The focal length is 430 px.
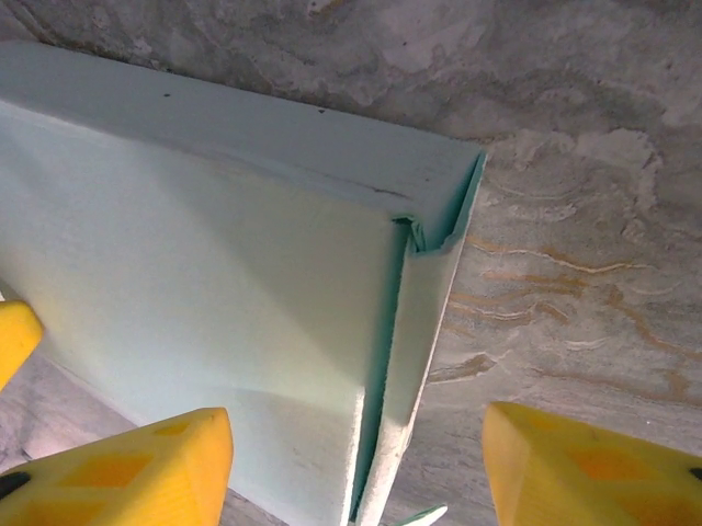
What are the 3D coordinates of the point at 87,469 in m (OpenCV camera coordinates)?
(-0.043, 0.033, 0.068)

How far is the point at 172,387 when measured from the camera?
13.4cm

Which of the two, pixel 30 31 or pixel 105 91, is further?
pixel 30 31

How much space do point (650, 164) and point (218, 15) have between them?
100mm

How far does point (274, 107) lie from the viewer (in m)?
0.101

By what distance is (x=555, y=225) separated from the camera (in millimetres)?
92

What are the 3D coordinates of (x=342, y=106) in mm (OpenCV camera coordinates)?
(-2, -37, 101)

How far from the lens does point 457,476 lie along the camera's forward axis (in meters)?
0.156

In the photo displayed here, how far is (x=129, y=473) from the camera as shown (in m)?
0.069

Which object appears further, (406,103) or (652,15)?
(406,103)

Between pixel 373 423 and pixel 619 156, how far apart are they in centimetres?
7.6

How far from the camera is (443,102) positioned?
3.54 inches

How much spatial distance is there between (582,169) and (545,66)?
0.070 ft

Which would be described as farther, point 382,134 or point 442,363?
point 442,363

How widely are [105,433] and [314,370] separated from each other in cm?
33.2

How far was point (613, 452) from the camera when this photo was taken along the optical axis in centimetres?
7.0

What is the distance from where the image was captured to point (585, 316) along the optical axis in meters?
0.100
